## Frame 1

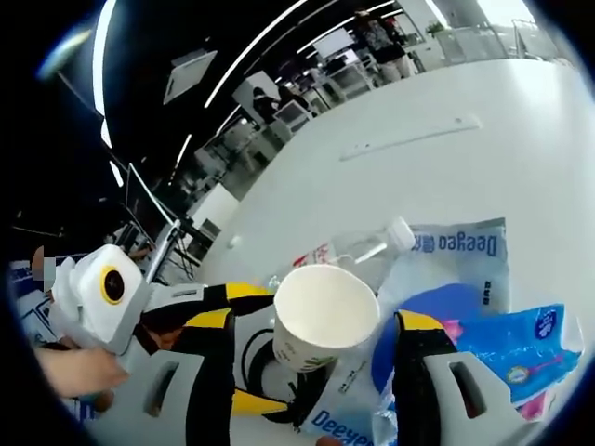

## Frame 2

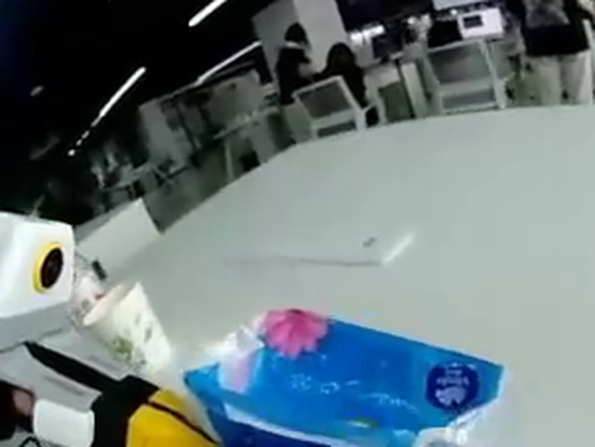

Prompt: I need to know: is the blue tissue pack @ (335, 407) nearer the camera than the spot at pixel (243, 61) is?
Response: Yes.

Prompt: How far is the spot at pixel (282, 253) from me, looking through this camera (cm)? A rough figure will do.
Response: Approx. 50cm.

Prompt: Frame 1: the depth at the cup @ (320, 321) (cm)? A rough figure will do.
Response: Approx. 10cm.

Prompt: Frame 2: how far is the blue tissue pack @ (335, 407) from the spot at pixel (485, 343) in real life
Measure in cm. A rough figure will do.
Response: Approx. 12cm.

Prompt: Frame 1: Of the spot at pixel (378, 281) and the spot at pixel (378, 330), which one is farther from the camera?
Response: The spot at pixel (378, 281).

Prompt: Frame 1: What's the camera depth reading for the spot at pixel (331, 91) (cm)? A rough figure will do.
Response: Approx. 290cm.

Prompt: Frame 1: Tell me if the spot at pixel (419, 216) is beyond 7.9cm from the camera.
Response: Yes.

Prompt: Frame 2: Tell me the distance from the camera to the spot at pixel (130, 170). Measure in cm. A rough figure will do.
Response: Approx. 519cm.

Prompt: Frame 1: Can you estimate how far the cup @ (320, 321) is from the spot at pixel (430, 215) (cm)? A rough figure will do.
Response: Approx. 16cm.

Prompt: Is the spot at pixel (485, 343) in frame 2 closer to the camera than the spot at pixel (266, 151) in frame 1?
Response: Yes.

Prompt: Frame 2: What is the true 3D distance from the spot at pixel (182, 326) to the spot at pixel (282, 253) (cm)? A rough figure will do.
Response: Approx. 15cm.

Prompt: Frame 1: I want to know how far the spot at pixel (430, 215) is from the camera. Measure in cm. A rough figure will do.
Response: Approx. 19cm.

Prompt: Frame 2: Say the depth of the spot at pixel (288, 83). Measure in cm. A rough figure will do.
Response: Approx. 342cm.

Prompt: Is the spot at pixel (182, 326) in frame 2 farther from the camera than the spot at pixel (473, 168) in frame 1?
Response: Yes.

